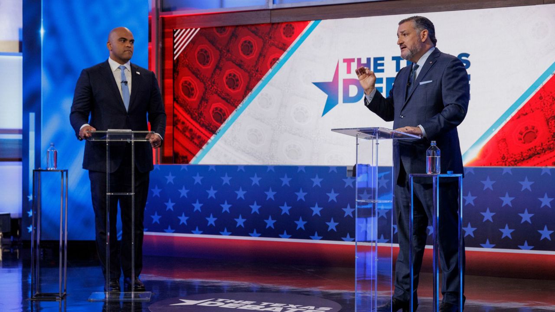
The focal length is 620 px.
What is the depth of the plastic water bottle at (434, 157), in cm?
280.9
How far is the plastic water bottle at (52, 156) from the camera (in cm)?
380.7
